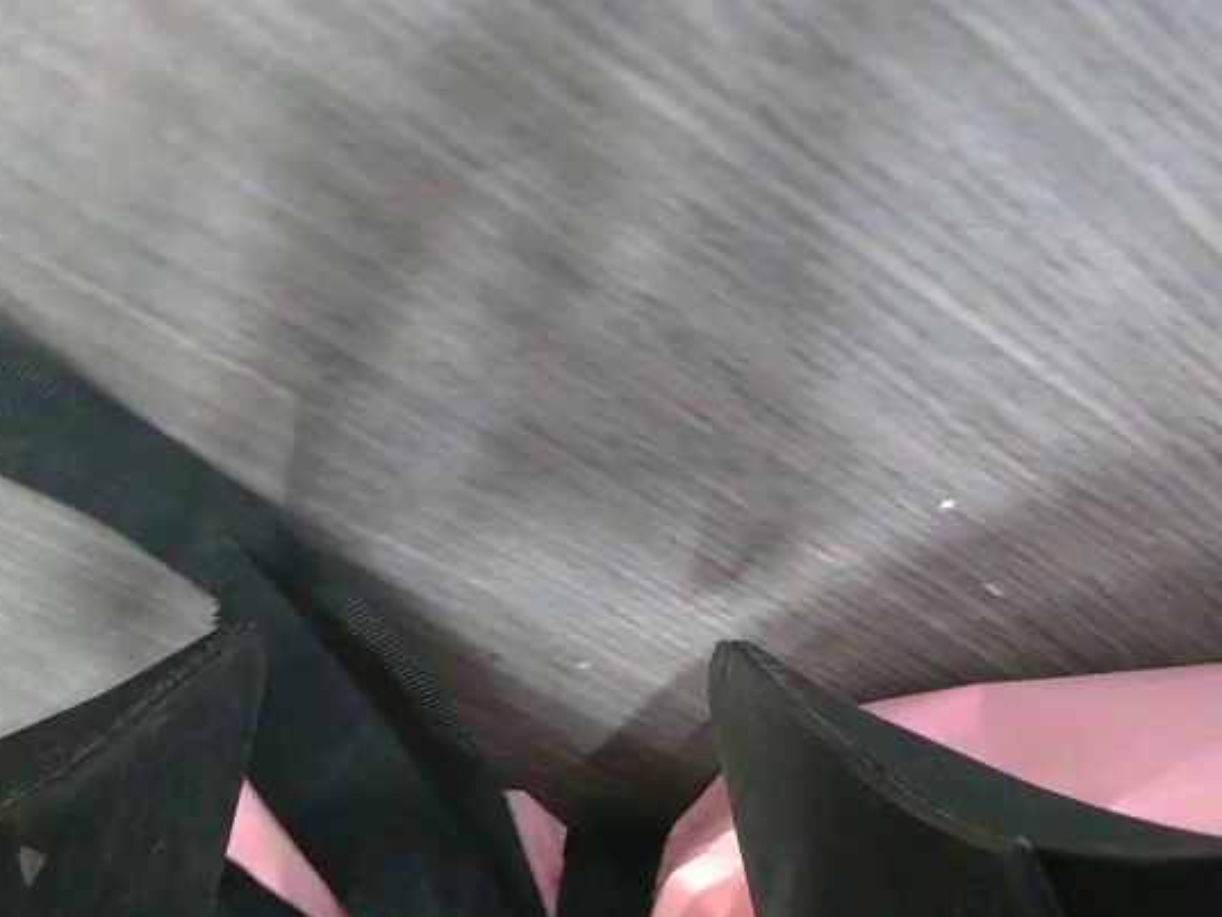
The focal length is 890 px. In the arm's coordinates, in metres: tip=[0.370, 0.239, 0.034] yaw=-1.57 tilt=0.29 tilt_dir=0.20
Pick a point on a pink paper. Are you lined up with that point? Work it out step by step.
Pink paper: pixel (1127, 742)
Spot straight below the gripper: (488, 587)
Error right in the image ≈ 0.102 m
Error up in the image ≈ -0.004 m
Image right, in the arm's axes = (cos(yaw), sin(yaw)) = (cos(-1.57), sin(-1.57)) = (0.001, -1.000)
Image up, in the arm's axes = (-sin(yaw), cos(yaw)) = (1.000, 0.001)
Move = error right * image right + error up * image up = 0.102 * (0.001, -1.000) + (-0.004) * (1.000, 0.001) = (-0.004, -0.102) m
Goal = tip + move = (0.370, 0.239) + (-0.004, -0.102) = (0.366, 0.137) m
Distance to move = sqrt((-0.004)^2 + (-0.102)^2) = 0.102 m
Lined up (within 0.02 m)? 0.102 >= 0.02, so no
